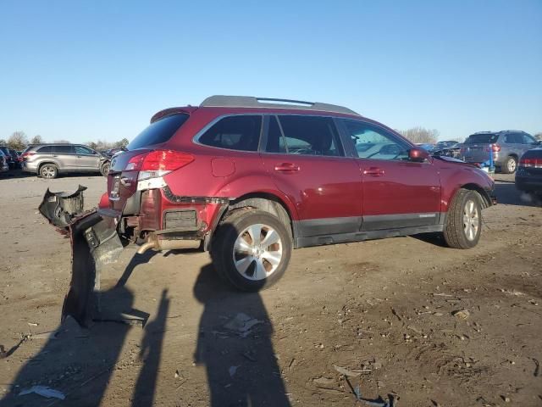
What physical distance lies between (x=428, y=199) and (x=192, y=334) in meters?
3.45

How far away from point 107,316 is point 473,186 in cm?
495

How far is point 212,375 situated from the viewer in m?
2.47

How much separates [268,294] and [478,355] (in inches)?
72.3

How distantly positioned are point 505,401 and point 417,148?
3.33 m

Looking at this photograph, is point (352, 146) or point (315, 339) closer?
point (315, 339)

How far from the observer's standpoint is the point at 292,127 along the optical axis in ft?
14.1

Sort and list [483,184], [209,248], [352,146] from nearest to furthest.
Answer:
[209,248] < [352,146] < [483,184]

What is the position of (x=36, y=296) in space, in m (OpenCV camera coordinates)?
(-2.27, 0.90, 3.80)

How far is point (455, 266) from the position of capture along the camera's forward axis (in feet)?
15.3

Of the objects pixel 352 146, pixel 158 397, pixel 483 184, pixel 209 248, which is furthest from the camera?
pixel 483 184

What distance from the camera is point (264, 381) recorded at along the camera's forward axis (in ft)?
7.84

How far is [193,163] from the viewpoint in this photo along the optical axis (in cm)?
352

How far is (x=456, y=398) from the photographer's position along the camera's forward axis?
7.25 feet

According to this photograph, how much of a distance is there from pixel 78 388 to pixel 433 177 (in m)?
4.47

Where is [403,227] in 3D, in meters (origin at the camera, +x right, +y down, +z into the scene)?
(1.65, 0.30, 4.88)

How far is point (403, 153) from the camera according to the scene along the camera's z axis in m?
5.02

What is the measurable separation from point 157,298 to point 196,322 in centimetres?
71

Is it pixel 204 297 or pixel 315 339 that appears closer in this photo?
pixel 315 339

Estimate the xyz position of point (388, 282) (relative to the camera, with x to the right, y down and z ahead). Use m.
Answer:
(1.24, 0.83, 4.12)

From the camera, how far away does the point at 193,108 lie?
3.92m

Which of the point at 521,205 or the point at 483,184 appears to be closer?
the point at 483,184

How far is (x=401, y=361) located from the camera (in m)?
2.60
